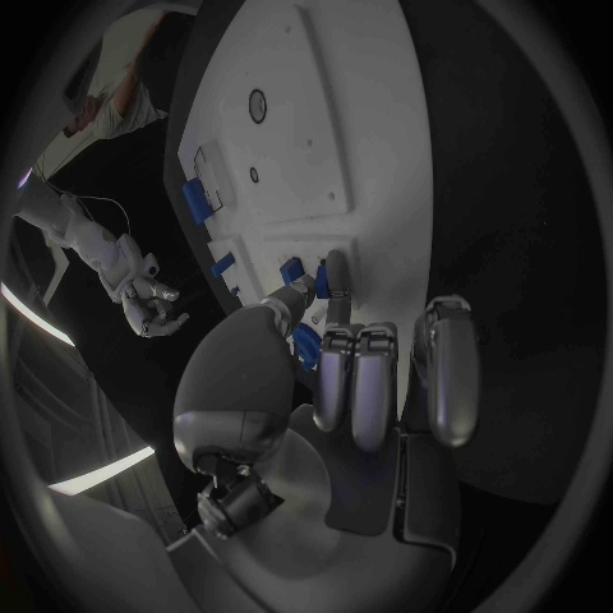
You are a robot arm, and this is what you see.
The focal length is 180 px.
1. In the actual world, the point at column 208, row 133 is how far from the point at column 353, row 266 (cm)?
About 21.7 centimetres
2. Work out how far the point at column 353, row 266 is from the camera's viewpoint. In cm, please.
About 12.0 centimetres
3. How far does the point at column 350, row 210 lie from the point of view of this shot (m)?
About 0.101 metres
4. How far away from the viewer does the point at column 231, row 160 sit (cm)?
About 15.4 centimetres
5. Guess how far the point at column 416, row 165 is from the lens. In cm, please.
About 6.6 centimetres
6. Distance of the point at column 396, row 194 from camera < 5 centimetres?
No
